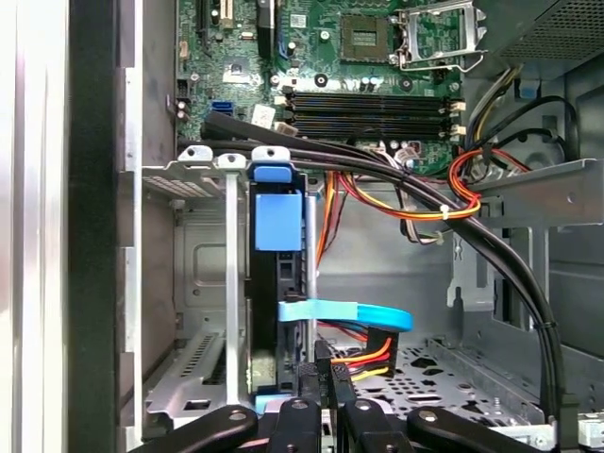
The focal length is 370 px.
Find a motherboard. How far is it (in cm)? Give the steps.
Location: (305, 68)
Endpoints: (176, 87), (461, 87)
Apparent span = 461 - 176 = 285 px
Real span ≈ 24.2 cm
Depth = focal length × real span / apparent span = 370 × 24.2 / 285 = 31.4 cm
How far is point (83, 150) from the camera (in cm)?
14.9
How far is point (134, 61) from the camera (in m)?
0.159
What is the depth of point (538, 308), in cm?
20.8
